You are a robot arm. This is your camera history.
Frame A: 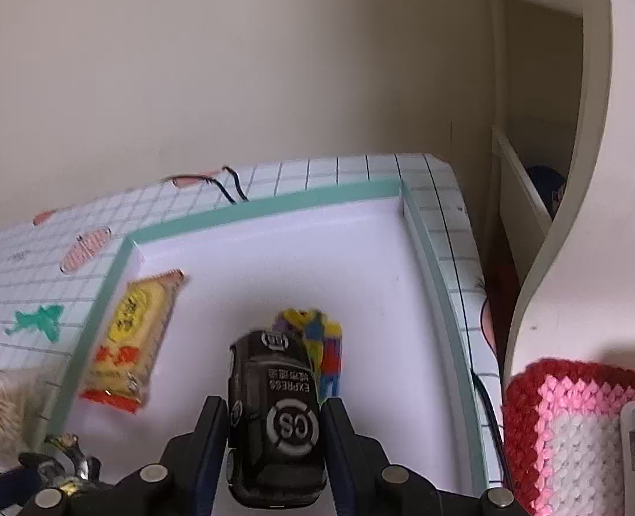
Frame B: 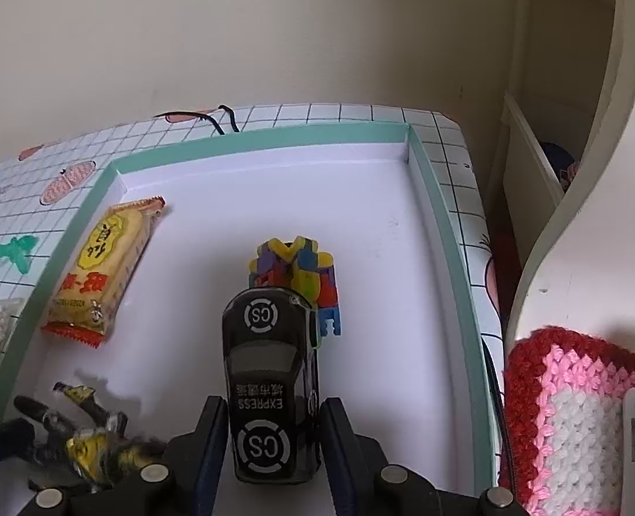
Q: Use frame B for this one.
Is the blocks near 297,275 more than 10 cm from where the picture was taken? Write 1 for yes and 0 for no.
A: 1
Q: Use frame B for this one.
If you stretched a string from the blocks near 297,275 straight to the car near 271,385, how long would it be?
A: Roughly 5.0 cm.
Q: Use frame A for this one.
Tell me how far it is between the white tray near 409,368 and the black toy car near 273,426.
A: Approximately 10.3 cm.
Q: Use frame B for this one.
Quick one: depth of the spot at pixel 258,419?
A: I'd say 10.2 cm.
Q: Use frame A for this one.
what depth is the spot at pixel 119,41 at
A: About 34.2 cm.
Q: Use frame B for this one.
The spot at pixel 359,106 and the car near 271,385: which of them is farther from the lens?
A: That's the spot at pixel 359,106.
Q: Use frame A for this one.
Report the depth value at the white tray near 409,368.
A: The depth is 17.9 cm.
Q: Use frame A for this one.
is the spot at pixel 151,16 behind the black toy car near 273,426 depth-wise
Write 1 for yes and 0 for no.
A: 1
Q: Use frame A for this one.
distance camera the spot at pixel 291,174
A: About 35.1 cm from the camera.
